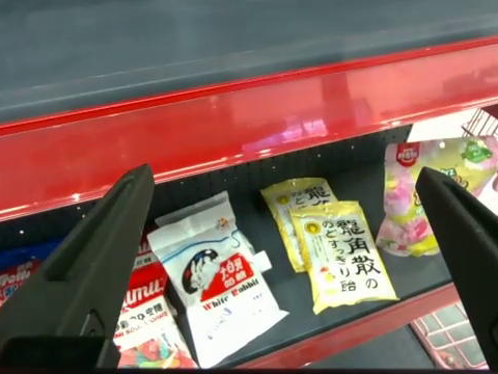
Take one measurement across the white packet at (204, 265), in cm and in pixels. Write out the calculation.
Actual span ≈ 20.7 cm
Opposite edges: (181, 220), (245, 343)
Span in pixels = sqrt((245 - 181)^2 + (343 - 220)^2) = 139 px
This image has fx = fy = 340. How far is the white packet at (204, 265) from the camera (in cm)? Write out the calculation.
Depth = focal length * actual span / span in pixels = 340 * 20.7 / 139 = 50.6 cm
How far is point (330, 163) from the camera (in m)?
0.683
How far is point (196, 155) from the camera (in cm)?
16.1
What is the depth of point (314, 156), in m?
0.657
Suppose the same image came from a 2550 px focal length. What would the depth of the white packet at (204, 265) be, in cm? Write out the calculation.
Depth = focal length * actual span / span in pixels = 2550 * 20.7 / 139 = 379.7 cm
